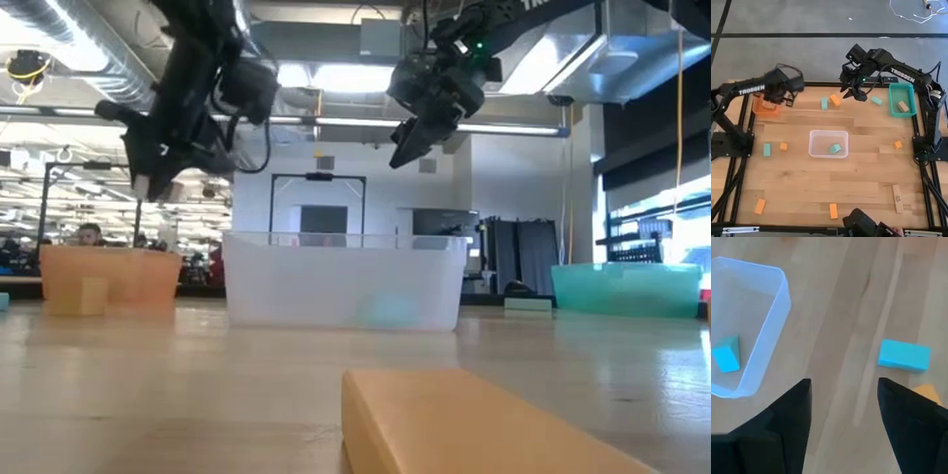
Input: So how far away from us is the mint block at (904, 355) in this picture in centimeters? Roughly is fine. Just the number.
Output: 28
Input: How far do you reckon the mint block at (904, 355) is from point (898, 416) in centimeters? Roughly is fine. Just the number.
Output: 21
Input: Straight-line distance, point (740, 350) to point (738, 441) in centimeters? Roughly is fine. Just the number.
Output: 33
Input: Depth of point (738, 441) from the viewer in centimeters? Roughly is fine. Just the number.
Output: 4
Input: the depth at point (872, 367) in centimeters? Roughly is fine. Just the number.
Output: 31
Input: Point (898, 416) — depth in centimeters? Roughly is fine. Just the number.
Output: 8
